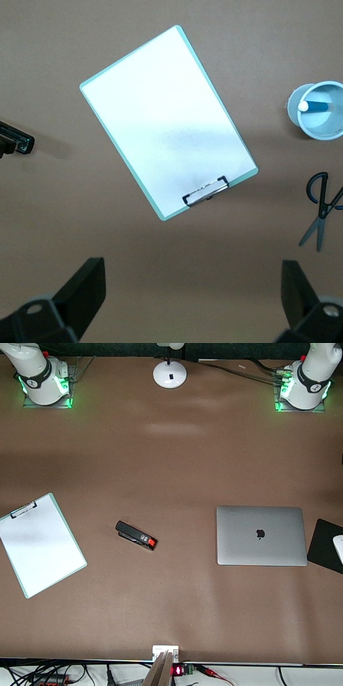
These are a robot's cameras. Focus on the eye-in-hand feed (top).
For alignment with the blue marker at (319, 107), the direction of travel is right.
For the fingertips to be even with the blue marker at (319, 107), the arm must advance 33 cm.
